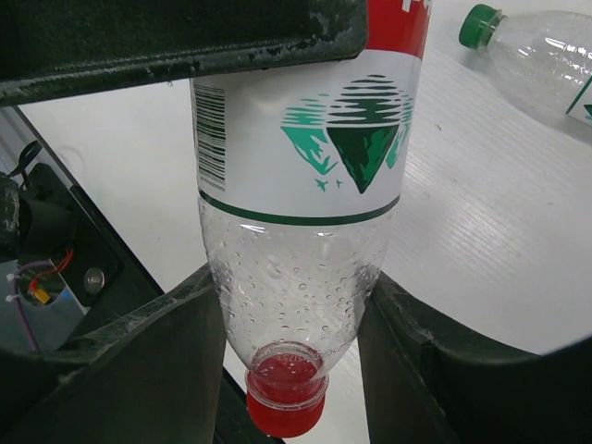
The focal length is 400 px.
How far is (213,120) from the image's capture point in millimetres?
96

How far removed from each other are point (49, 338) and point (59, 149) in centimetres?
23.8

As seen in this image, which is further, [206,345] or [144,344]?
[206,345]

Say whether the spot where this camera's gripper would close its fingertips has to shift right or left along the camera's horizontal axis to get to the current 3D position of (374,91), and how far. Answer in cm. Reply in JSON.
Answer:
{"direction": "right", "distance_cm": 1.8}

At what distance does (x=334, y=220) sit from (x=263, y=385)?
0.219ft

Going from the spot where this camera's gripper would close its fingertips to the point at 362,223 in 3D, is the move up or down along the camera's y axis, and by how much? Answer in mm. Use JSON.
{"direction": "up", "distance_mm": 17}

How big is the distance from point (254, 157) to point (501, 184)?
0.292m

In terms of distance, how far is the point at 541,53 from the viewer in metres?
0.283

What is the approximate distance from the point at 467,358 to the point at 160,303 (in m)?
0.072

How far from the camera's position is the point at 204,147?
0.335ft

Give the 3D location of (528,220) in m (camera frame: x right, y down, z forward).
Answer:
(0.185, -0.001, 0.314)

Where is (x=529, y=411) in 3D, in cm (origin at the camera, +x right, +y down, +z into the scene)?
(2.5, 2.0, 4.2)

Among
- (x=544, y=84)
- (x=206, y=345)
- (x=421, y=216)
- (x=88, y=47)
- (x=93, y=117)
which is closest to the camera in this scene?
(x=88, y=47)

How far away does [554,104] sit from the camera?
29.3 centimetres

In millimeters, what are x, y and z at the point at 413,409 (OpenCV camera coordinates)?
(21, 34, 72)

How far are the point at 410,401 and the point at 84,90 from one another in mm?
82

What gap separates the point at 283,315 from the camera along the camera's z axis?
0.111 m

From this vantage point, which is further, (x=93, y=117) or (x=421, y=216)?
(x=93, y=117)

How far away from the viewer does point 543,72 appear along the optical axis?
0.939 ft

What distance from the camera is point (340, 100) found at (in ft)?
0.282

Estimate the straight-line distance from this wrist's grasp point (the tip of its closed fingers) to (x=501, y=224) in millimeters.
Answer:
240

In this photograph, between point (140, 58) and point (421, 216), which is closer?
point (140, 58)

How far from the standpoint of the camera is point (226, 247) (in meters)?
0.109

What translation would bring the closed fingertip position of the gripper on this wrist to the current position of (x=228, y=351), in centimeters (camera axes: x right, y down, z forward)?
(-6.5, 11.0, 24.2)

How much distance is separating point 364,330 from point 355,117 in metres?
0.064

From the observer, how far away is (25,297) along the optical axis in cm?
50.1

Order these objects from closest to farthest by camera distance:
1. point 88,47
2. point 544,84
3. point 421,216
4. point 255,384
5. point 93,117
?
point 88,47
point 255,384
point 544,84
point 421,216
point 93,117
